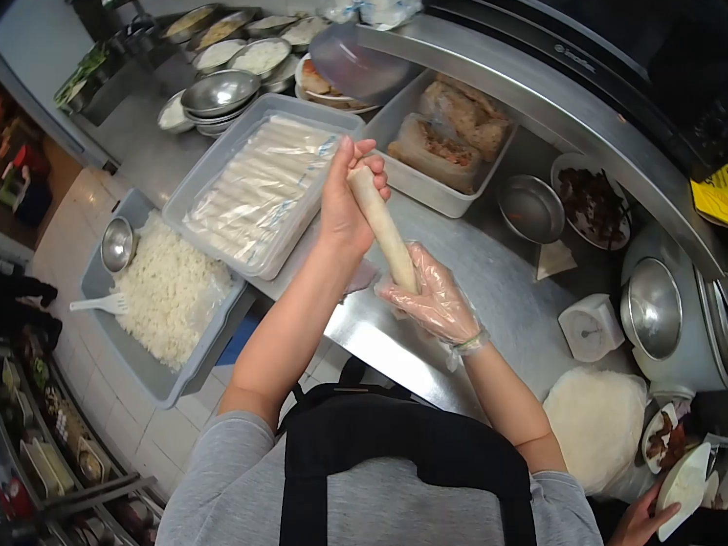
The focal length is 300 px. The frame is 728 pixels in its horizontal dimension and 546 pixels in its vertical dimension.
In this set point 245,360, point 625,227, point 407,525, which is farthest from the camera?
point 625,227

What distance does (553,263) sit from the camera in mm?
511

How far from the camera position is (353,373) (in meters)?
1.210

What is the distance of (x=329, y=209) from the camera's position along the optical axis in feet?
0.918

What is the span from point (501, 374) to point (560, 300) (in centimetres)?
30.9

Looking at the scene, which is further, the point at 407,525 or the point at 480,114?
the point at 480,114

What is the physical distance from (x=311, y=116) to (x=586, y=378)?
31.10 inches

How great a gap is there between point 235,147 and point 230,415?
0.525m

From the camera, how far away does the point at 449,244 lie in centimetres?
54.3

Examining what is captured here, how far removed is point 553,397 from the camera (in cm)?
43.7

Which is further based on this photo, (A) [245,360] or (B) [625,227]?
(B) [625,227]

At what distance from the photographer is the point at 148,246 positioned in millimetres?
726

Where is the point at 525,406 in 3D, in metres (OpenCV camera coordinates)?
(0.191, 0.157, 0.295)

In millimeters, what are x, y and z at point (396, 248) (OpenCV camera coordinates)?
(35, -27, 325)

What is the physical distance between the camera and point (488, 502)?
168 mm

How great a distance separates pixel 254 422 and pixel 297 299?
0.130 metres

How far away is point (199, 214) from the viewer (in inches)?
20.17

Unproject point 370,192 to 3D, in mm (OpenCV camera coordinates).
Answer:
(6, -84, 305)

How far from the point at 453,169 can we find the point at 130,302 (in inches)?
36.46

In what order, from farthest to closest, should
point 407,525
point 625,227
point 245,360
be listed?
point 625,227 > point 245,360 > point 407,525

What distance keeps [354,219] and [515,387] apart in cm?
26.9

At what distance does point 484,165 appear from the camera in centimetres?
58.5
